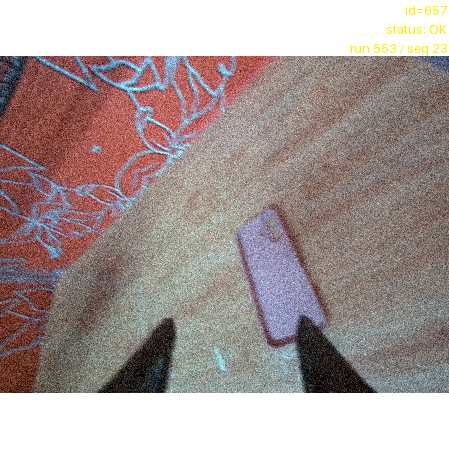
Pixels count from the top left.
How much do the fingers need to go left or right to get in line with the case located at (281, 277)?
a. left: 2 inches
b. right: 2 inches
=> b.
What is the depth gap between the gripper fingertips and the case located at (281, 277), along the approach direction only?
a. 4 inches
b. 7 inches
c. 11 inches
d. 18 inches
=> a.
